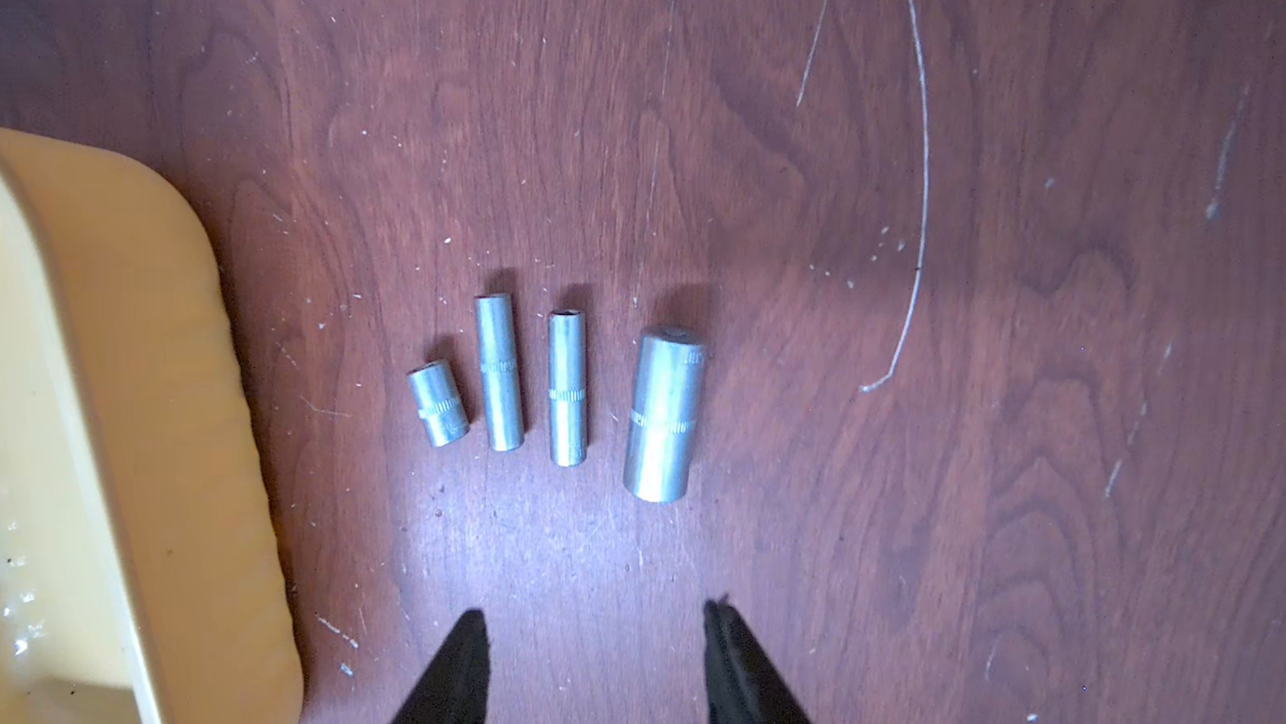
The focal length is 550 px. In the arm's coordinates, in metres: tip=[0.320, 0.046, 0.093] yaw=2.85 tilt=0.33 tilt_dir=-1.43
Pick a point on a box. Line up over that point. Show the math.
Box: pixel (128, 441)
Spot straight below the gripper: (644, 477)
Gap right in the picture ≈ -0.136 m
Gap up in the picture ≈ 0.014 m
Picture right, in the arm's axes = (cos(yaw), sin(yaw)) = (cos(2.85), sin(2.85)) = (-0.958, 0.287)
Picture up, in the arm's axes = (-sin(yaw), cos(yaw)) = (-0.287, -0.958)
Move = gap right × picture right + gap up × picture up = -0.136 × (-0.958, 0.287) + 0.014 × (-0.287, -0.958) = (0.126, -0.052) m
New position = tip + move = (0.320, 0.046) + (0.126, -0.052) = (0.446, -0.006) m
Distance to move = √(0.126² + (-0.052)²) = 0.136 m
Lined up to begin with (within 0.02 m)? 0.136 ≥ 0.02, so no
